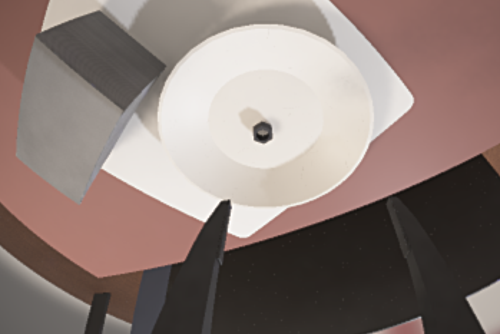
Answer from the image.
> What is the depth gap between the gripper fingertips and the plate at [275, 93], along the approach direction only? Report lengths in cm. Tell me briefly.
Around 8.6 centimeters to go.
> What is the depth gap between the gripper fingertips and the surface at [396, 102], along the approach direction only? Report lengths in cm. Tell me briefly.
About 9.7 centimeters.
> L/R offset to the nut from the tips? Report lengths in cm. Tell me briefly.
3.5 centimeters left or so.
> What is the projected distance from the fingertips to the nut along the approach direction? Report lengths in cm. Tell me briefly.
8.4 centimeters in the pointing direction.
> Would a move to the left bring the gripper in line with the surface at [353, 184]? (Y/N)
N.
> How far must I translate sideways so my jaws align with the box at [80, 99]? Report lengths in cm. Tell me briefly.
13.4 centimeters left, more or less.
